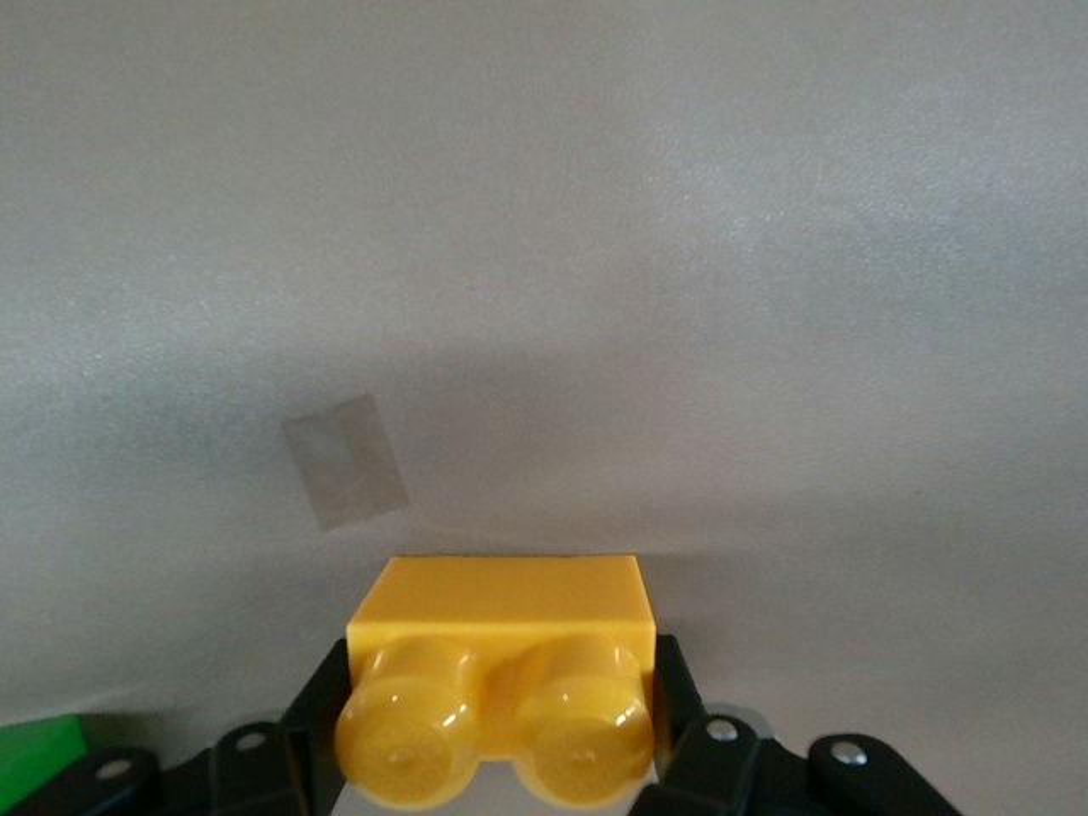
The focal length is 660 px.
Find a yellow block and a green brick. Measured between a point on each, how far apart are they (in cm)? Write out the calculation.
Yellow block: at (497, 638), depth ~ 13.4 cm
Green brick: at (34, 755), depth ~ 16.3 cm
Difference across the image ~ 12.4 cm
Depth difference = 16.3 - 13.4 = 2.9 cm
Straight-line distance = sqrt(difference across the image**2 + depth difference**2) = sqrt(12.4**2 + 2.9**2) = 12.7 cm
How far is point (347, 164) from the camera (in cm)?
15.6
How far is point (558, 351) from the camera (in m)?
0.163
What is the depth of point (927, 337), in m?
0.163
